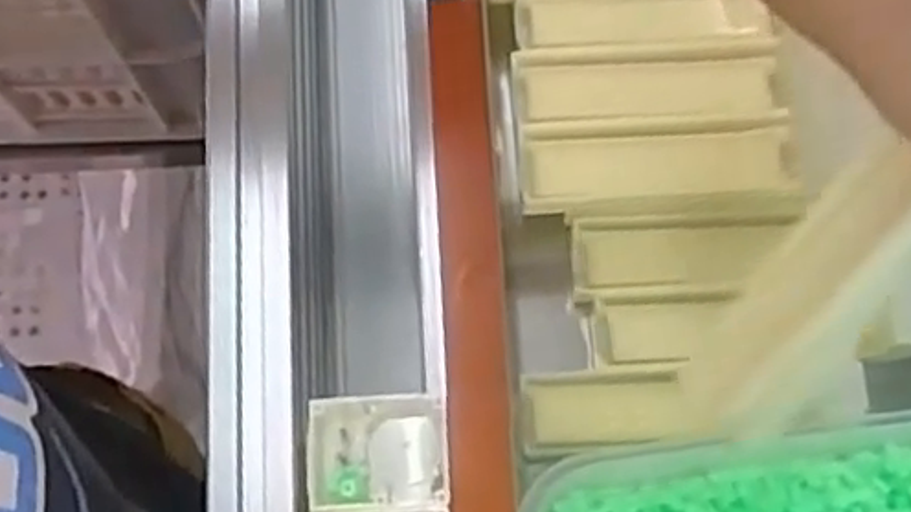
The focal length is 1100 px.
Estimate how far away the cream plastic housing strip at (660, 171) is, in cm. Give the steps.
Edges: (521, 178), (793, 153)
Physical size ≈ 12.2 cm
Size in pixels = √((793 − 521)² + (178 − 153)²) = 273 px
Distance from the camera = focal length × physical size ÷ size in pixels = 1100 × 12.2 ÷ 273 = 49.2 cm
